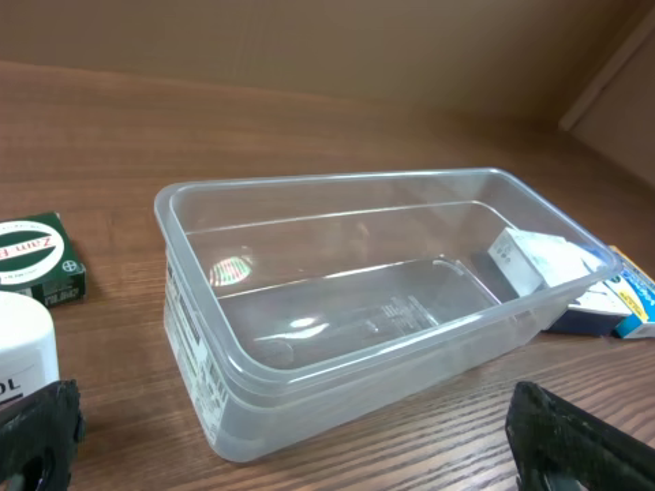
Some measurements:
The distance between the camera and pixel [191, 404] comes out to 25 cm.
Pixel [485, 242] and pixel [191, 404] are 30 cm apart.
Of the pair pixel [485, 242] and pixel [34, 55], the one farther out is pixel [34, 55].
